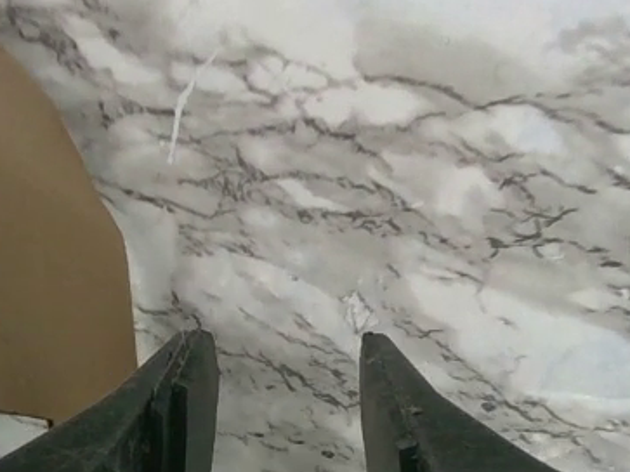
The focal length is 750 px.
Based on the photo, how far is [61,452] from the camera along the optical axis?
0.284 feet

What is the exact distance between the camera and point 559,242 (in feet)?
0.686

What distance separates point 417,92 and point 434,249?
0.047 metres

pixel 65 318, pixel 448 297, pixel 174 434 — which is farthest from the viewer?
pixel 448 297

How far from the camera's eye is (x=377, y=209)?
216 millimetres

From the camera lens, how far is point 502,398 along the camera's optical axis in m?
0.200

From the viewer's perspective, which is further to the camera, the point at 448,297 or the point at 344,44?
the point at 344,44

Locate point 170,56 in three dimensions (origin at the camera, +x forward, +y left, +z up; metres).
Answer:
(0.234, 0.044, 0.055)

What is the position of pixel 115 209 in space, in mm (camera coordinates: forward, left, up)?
(223, 59, 8)

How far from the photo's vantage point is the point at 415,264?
0.693 ft

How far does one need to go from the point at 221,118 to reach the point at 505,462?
6.47 inches

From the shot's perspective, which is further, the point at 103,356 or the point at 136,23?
the point at 136,23

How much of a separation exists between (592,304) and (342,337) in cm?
6.9

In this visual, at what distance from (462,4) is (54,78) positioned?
12.8cm

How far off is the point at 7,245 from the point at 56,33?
9.7cm

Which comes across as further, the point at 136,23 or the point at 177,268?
the point at 136,23

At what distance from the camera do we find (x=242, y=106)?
228mm

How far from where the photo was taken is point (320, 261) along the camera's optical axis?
21.4 cm

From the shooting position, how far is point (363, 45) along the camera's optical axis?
0.229 metres

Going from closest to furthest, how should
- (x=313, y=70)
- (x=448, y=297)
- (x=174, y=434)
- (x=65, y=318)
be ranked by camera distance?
(x=174, y=434)
(x=65, y=318)
(x=448, y=297)
(x=313, y=70)

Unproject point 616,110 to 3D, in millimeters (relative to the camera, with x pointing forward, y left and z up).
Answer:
(217, -87, 36)

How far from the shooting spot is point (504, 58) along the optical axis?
0.224m

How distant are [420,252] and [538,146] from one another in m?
0.046
